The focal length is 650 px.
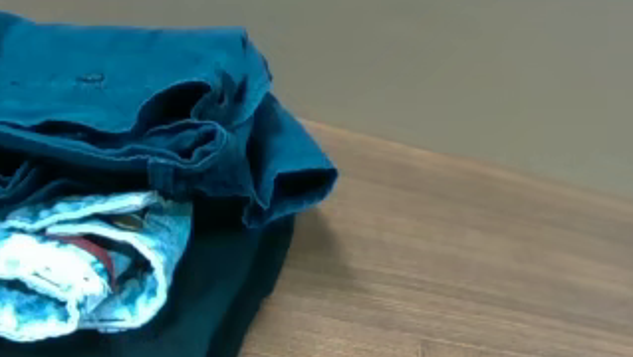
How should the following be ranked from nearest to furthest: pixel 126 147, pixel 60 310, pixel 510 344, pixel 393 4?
pixel 60 310
pixel 126 147
pixel 510 344
pixel 393 4

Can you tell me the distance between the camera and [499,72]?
588mm

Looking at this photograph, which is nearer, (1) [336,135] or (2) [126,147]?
(2) [126,147]

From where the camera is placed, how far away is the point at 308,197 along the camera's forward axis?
37.2 centimetres

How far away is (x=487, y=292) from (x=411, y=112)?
0.745ft

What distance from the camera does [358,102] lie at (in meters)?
0.618

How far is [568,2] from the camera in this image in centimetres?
55.1

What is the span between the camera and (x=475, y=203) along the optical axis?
55.9 centimetres

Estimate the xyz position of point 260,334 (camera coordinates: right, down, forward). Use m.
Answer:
(-0.030, 0.087, 0.358)

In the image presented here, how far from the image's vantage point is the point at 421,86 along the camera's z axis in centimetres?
60.4

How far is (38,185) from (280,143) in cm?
14.6

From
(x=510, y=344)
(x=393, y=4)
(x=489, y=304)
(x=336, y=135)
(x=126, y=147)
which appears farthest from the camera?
(x=336, y=135)

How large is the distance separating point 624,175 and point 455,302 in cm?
31.1

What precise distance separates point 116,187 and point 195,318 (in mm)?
71

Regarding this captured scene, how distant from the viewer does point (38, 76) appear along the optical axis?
0.412 meters

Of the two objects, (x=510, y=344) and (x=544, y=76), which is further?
(x=544, y=76)

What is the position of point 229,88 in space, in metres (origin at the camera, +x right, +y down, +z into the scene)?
(-0.048, -0.051, 0.368)

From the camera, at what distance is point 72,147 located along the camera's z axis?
0.284 meters

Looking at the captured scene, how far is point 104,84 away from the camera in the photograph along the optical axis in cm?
41.1

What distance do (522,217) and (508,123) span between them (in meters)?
0.103

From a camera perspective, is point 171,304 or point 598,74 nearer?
point 171,304

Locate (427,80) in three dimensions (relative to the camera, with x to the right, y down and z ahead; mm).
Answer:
(105, -92, 600)

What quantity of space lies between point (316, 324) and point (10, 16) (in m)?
0.312
